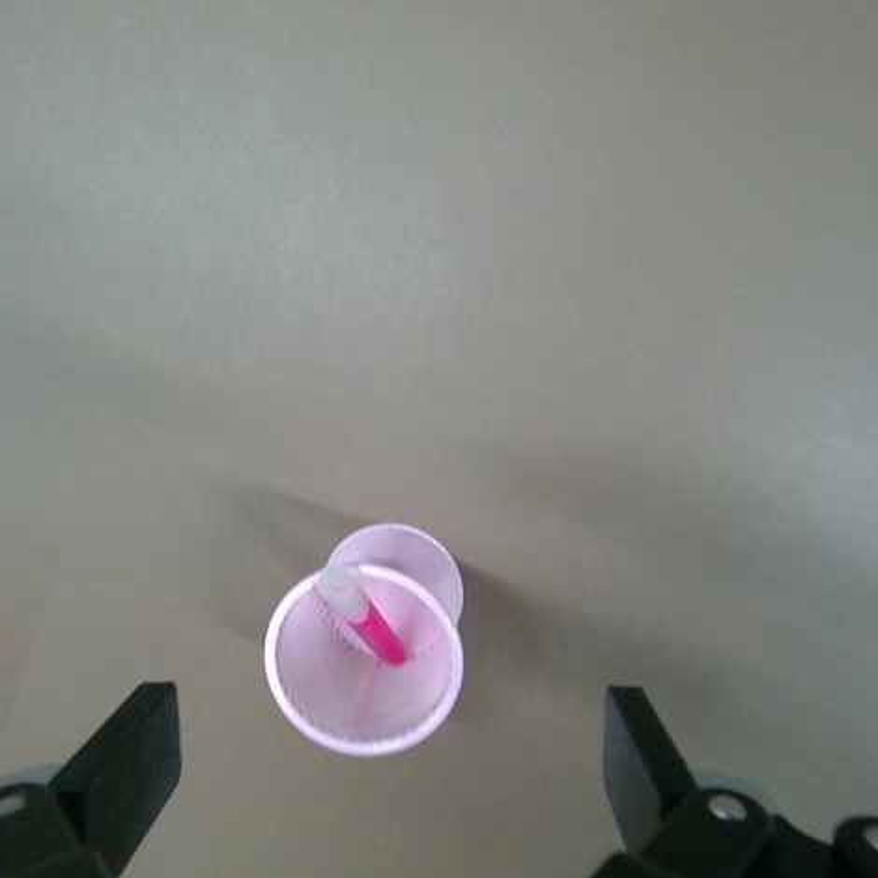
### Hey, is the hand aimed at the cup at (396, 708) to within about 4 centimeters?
nope

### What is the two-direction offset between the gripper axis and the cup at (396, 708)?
1.1 centimeters to the left / 7.8 centimeters down

